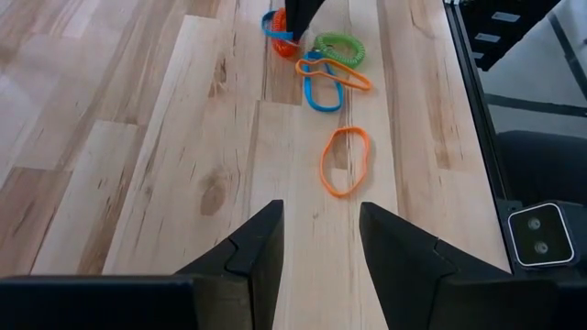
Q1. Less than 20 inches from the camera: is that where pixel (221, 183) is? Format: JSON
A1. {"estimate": true}

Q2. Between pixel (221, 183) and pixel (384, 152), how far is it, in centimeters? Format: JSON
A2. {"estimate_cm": 15.0}

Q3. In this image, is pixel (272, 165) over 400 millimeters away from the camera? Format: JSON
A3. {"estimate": false}

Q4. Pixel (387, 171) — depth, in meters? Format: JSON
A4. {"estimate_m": 0.268}

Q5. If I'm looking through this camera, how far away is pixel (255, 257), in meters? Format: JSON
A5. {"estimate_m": 0.066}

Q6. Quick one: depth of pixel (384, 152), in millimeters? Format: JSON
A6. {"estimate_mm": 277}

